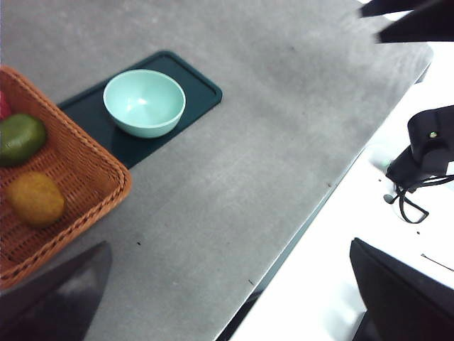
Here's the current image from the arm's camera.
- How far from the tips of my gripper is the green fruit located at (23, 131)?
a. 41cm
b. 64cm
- a
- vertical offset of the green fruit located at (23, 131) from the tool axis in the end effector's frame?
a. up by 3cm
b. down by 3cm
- b
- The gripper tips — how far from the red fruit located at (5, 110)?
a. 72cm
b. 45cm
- b
